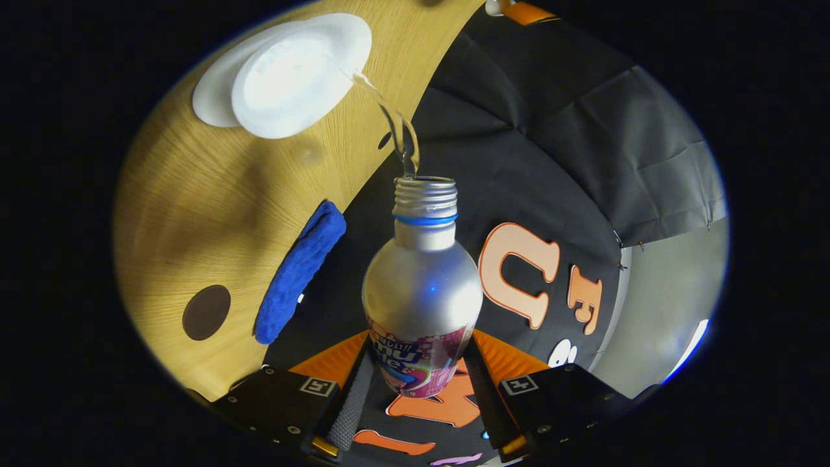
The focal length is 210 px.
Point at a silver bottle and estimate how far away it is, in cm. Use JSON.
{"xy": [422, 283], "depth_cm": 8.1}
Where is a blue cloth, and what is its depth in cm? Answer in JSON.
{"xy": [324, 231], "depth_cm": 28.6}
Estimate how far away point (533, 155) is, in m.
0.511
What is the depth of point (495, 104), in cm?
46.1
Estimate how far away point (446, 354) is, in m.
0.093
